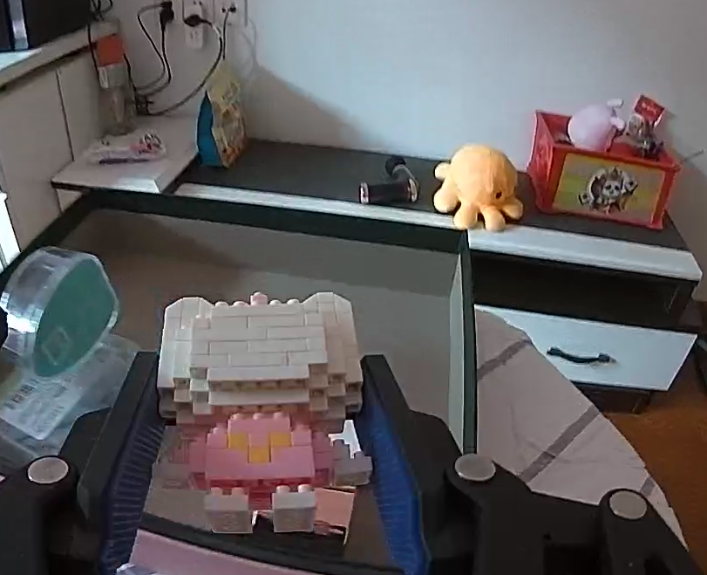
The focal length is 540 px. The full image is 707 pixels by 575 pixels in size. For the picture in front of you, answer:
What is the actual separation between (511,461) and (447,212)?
0.847 m

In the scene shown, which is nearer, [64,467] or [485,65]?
[64,467]

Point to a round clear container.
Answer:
(58,311)

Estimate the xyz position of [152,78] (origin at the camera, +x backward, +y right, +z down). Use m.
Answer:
(-1.236, -0.504, -0.534)

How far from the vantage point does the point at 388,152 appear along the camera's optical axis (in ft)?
4.287

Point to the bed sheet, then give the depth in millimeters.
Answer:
[538,407], 297 millimeters

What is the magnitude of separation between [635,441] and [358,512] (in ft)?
3.731

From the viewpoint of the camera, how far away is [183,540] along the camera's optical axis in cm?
17.5

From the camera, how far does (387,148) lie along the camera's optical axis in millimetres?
1302

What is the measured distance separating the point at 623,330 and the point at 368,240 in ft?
2.961

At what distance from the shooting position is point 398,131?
1.271m

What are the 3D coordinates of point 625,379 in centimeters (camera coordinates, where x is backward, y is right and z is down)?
(-112.7, 63.9, 22.0)

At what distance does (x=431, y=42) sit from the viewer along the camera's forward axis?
44.61 inches

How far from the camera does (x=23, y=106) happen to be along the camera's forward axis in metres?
0.904

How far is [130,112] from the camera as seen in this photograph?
1.239 meters

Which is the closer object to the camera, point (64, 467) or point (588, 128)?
point (64, 467)

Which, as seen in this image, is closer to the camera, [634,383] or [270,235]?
[270,235]

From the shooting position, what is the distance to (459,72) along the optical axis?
45.89 inches

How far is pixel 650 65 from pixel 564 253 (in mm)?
551
